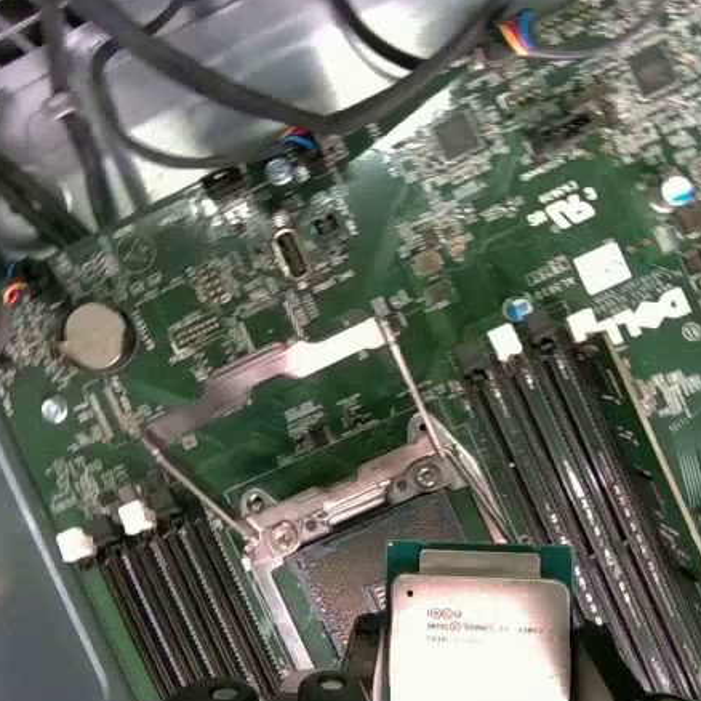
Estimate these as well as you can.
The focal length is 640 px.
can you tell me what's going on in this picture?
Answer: a gripper is holding an intel xeon processor over an open socket on a green dell circuit board, with memory slots on both sides and black cables along the top.
Distance from the item @ x=293, y=359 to the coin battery @ x=92, y=336, in m? Roughly is fine.
Answer: 0.06m
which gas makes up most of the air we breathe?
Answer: nitrogen
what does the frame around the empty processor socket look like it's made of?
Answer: it looks like it's made of shiny silver metal.
Looking at the picture, what's the actual width of the coin battery @ x=92, y=336, in m? Roughly is fine.
Answer: 0.02m
